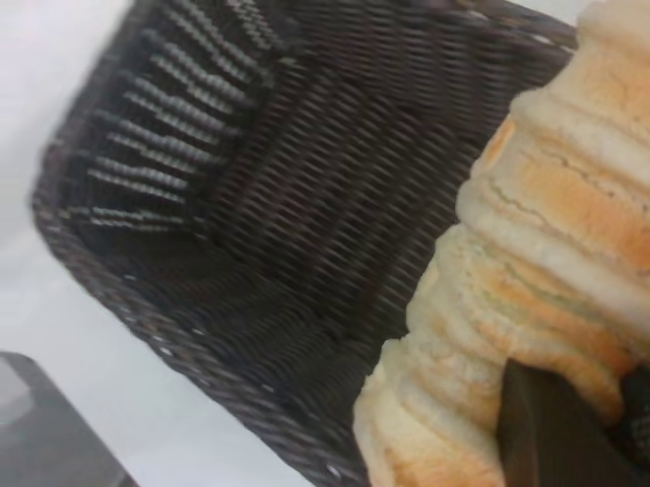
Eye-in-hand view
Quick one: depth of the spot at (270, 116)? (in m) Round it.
roughly 0.38 m
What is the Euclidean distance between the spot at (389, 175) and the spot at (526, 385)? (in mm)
roughly 259 mm
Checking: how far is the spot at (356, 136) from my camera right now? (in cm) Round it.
roughly 36 cm
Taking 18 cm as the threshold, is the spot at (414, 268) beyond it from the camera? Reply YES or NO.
YES
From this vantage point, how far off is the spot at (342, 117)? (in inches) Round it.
roughly 14 in
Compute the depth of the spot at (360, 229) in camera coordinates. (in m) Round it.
roughly 0.35 m
